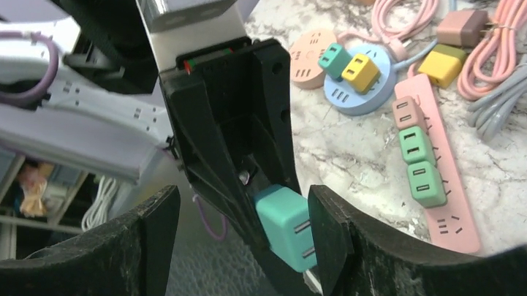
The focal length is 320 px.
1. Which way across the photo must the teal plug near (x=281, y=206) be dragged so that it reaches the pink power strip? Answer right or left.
right
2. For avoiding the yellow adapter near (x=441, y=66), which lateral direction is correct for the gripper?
left
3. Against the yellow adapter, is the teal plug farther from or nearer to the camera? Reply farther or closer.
closer
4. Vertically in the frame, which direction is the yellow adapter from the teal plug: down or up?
up
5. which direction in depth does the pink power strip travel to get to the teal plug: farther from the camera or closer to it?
closer
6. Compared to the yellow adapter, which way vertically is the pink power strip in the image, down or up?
down
